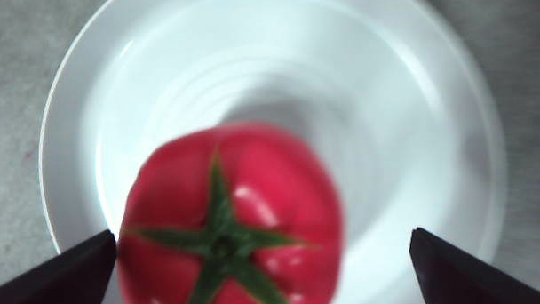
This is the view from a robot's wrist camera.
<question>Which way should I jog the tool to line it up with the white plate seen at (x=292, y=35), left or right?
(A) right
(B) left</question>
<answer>(A)</answer>
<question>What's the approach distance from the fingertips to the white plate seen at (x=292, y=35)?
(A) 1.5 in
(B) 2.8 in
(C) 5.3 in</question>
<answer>(B)</answer>
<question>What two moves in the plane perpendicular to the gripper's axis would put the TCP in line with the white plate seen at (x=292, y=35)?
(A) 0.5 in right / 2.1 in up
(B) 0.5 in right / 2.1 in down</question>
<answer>(A)</answer>
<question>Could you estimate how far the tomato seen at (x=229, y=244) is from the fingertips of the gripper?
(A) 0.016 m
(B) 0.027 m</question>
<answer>(B)</answer>
